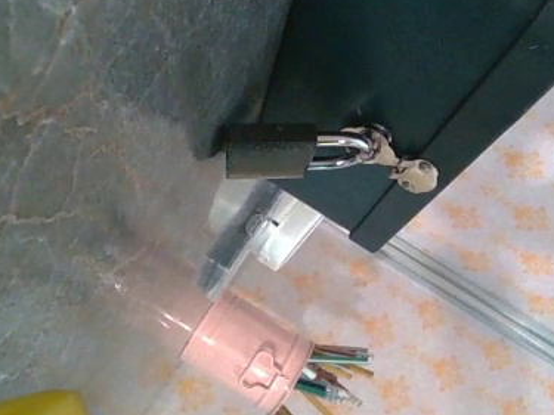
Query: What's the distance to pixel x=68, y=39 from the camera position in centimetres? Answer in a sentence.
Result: It's 7.9cm away.
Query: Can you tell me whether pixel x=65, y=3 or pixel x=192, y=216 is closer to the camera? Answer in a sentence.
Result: Pixel x=65, y=3 is nearer.
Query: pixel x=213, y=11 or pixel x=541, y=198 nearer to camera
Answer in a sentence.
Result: It's pixel x=213, y=11.
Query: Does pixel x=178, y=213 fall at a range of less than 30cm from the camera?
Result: Yes.
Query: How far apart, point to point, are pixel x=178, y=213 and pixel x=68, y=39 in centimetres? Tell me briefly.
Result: Just about 12.6cm.
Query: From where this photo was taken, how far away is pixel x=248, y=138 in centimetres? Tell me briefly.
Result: 18.5cm or so.
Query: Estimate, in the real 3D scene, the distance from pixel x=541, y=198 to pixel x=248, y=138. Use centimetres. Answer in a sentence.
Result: The distance is about 61.9cm.
